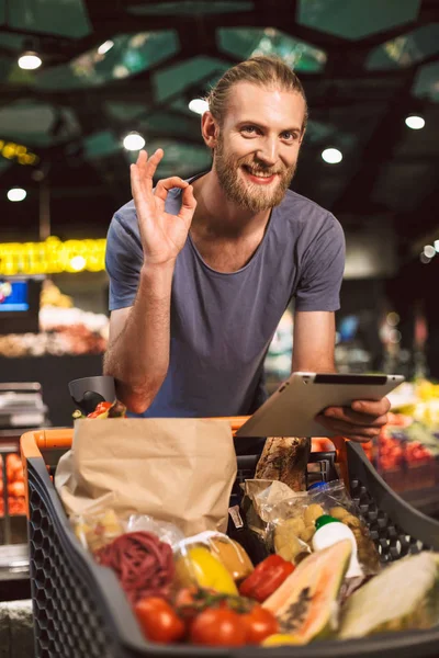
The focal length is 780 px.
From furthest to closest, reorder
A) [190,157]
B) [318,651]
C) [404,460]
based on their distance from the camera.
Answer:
[190,157] > [404,460] > [318,651]

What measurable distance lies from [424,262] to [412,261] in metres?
0.45

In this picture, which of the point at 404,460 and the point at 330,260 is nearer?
the point at 330,260

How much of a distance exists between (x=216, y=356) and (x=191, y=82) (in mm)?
6490

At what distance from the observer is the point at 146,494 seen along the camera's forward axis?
1.03 meters

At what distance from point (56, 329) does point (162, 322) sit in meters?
6.44

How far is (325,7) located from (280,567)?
5.77 metres

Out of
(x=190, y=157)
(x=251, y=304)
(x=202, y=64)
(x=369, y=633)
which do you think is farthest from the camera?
(x=190, y=157)

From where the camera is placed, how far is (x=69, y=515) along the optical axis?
1005 millimetres

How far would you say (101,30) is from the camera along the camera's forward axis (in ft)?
20.7

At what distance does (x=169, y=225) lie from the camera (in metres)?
1.60

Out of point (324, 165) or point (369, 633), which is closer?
point (369, 633)

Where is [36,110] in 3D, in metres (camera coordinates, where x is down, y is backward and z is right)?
(-2.46, -8.80, -2.05)

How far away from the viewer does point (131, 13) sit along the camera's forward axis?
6.15 metres

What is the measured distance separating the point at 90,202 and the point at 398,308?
343 inches

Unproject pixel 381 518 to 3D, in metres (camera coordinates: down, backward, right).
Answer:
(0.27, -1.13, 0.23)

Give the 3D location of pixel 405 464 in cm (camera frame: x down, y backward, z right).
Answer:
(72, -416, 99)

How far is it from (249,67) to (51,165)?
33.4ft

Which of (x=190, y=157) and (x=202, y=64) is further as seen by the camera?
(x=190, y=157)

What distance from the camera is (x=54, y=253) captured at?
11180 millimetres

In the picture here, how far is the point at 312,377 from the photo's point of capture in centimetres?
101

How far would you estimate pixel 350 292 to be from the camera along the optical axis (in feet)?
51.0

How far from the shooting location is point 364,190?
12.9m
